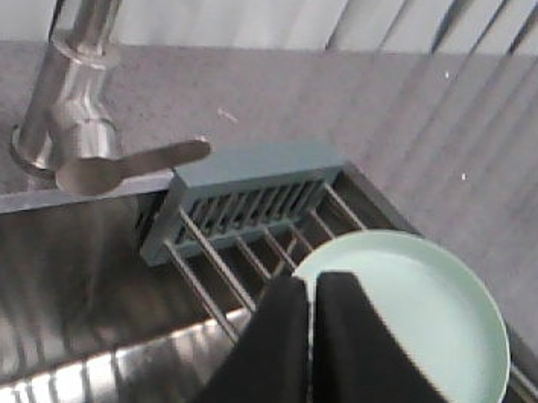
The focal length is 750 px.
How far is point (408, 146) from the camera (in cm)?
80.0
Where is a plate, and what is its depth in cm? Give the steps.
Location: (435, 304)
Edge pixels: (334, 239), (509, 374)
Span in the image = sqrt((509 - 334)^2 + (374 - 239)^2) = 221 px
True span: about 17.0 cm
Depth = focal length * true span / span in the image = 750 * 17.0 / 221 = 57.7 cm
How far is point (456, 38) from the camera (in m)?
1.097
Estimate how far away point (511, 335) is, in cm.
62.2
